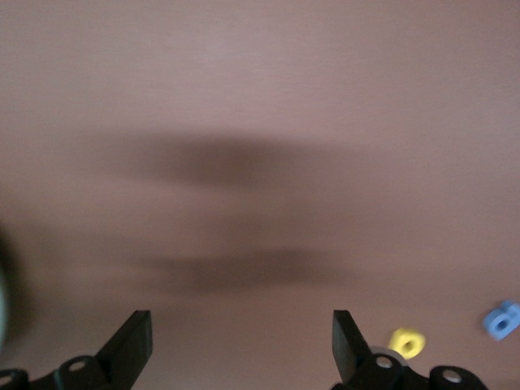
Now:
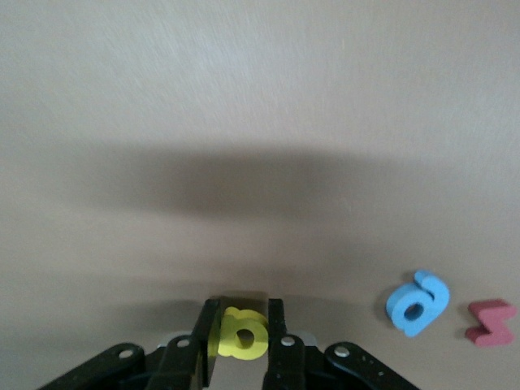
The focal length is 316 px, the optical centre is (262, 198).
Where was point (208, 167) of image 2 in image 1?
[393, 250]
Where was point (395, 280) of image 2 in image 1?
[489, 307]
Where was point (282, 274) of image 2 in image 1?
[425, 306]
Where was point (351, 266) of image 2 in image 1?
[465, 300]
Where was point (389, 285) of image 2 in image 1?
[485, 310]
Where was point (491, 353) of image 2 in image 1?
out of view
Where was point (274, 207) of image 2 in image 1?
[426, 269]
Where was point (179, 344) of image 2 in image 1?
on the gripper
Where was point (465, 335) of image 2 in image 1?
out of view
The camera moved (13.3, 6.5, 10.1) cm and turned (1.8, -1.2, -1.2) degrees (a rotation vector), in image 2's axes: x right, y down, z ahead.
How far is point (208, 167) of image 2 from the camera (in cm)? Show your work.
In image 1: (393, 250)
Lens distortion: small
Without the rotation = (393, 250) rotated by (-1.8, 1.2, 1.2) degrees = (400, 264)
Parallax in x = 400 − 208 = 192 px
Pixels from centre = 400 − 262 = 138 px
Depth = (focal length × move right − pixels from centre × move ahead) ÷ parallax = (316 × 13.3 − 138 × 10.1) ÷ 192 = (4202.8 − 1393.8) ÷ 192 = 2809 ÷ 192 = 14.6 cm
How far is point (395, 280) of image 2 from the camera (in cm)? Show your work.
In image 1: (489, 307)
Lens distortion: small
Without the rotation = (489, 307) rotated by (-1.8, 1.2, 1.2) degrees = (499, 325)
Parallax in x = 499 − 395 = 104 px
Pixels from centre = 499 − 262 = 237 px
Depth = (focal length × move right − pixels from centre × move ahead) ÷ parallax = (316 × 13.3 − 237 × 10.1) ÷ 104 = (4202.8 − 2393.7) ÷ 104 = 1809.1 ÷ 104 = 17.4 cm
